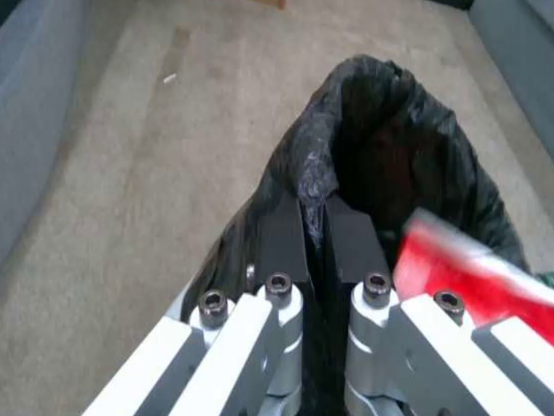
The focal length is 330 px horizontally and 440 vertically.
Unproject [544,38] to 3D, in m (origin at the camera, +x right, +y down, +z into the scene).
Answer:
(0.814, -0.386, 0.980)

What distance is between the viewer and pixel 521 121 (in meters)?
1.027

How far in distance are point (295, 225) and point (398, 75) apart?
13.2 cm

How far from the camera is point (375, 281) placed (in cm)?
8.8

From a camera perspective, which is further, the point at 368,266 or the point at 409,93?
the point at 409,93

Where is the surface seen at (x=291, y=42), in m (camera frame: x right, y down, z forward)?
(0.044, -0.376, 0.997)

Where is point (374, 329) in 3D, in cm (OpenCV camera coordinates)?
(2.5, 2.3, 8.3)

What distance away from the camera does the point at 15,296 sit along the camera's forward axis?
486 mm

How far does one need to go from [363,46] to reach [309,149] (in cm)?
105.0

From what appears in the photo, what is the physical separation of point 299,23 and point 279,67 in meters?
0.227

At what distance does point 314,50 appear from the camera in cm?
100.0

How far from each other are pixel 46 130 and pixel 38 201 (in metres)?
0.094

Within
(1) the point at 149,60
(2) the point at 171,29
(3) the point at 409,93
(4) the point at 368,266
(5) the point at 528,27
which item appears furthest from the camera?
(5) the point at 528,27

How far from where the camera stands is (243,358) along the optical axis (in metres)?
0.069

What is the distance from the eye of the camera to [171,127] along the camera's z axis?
2.362 ft

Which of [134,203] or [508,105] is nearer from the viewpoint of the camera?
[134,203]

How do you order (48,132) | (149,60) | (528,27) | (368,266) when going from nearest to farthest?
(368,266) → (48,132) → (149,60) → (528,27)

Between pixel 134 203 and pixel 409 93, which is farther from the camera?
pixel 134 203

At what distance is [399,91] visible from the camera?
0.206 m

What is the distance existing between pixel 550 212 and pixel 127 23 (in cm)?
116.4

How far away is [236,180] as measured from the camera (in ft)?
2.219

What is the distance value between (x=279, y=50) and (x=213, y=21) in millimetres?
210

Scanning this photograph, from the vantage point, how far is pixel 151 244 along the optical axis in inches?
22.39
